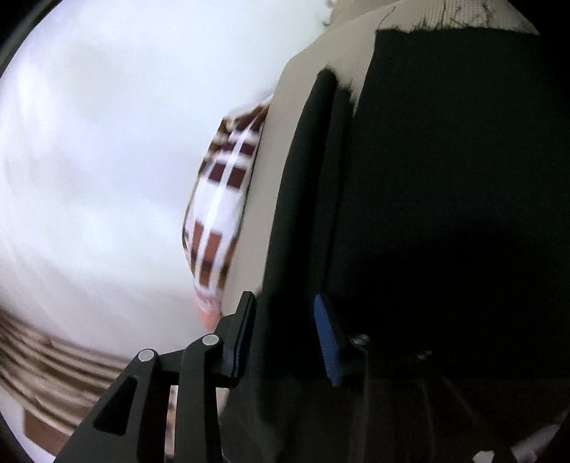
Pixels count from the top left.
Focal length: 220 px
In terms of distance to the camera, between the dark cloth near 445,213 and pixel 227,286 the larger belongs to pixel 227,286.
Between pixel 307,131 and pixel 284,125, the greater distance from the camera belongs to pixel 284,125.
For pixel 418,181 versus pixel 354,216, closer to the camera is pixel 418,181.
The depth gap between pixel 396,235 and the farther pixel 105,168 is 42.7 cm.
From the dark cloth near 445,213 to pixel 418,181 it is 2.0 cm.
